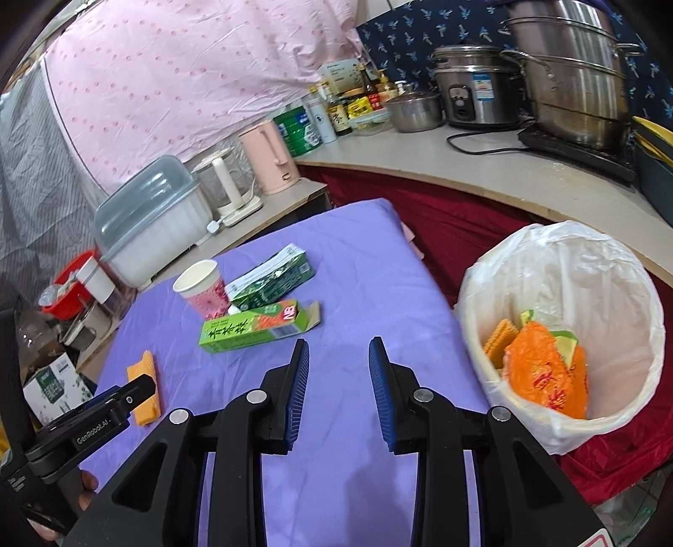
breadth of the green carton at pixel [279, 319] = 4.2 cm
